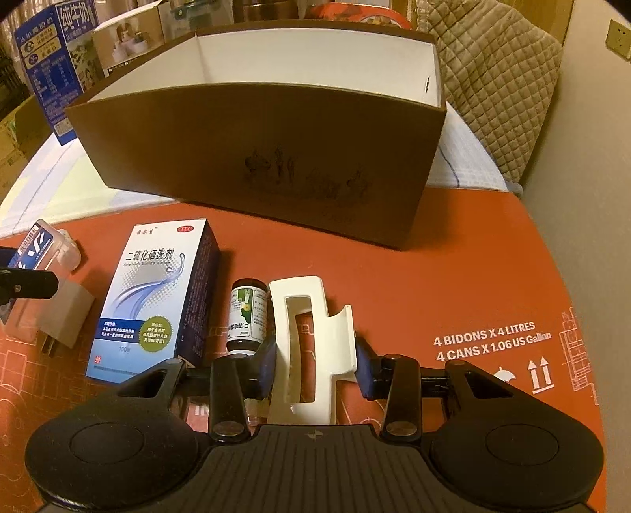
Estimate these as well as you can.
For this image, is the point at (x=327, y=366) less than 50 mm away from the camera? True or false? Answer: false
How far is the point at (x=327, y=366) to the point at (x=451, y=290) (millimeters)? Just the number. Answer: 124
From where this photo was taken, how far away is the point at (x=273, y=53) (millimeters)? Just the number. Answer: 321
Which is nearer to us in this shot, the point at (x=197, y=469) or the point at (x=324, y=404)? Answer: point at (x=197, y=469)
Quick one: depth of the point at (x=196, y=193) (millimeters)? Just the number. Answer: 244
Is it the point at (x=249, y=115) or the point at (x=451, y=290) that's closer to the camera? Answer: point at (x=249, y=115)
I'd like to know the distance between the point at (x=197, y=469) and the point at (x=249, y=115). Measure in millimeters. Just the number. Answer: 176
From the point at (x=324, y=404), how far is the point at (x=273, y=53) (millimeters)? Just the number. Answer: 416
